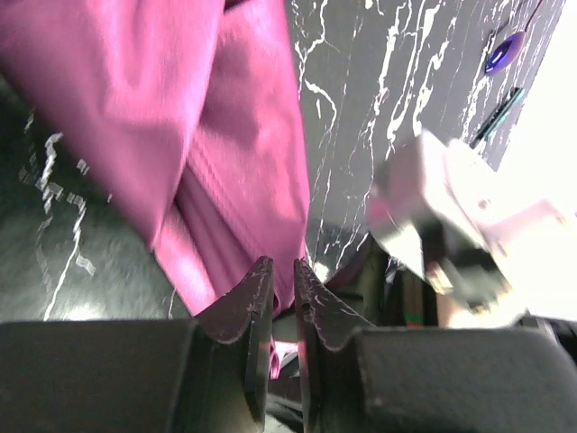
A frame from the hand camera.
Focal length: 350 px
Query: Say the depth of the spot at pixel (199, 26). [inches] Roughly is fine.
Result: 4 inches
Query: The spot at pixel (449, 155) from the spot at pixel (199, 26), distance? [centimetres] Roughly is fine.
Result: 8 centimetres
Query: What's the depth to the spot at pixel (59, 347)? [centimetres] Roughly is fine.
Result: 3 centimetres
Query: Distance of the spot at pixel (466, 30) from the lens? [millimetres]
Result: 301 millimetres
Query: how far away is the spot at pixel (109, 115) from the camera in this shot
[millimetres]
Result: 101 millimetres
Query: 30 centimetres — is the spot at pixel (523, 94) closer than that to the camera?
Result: no
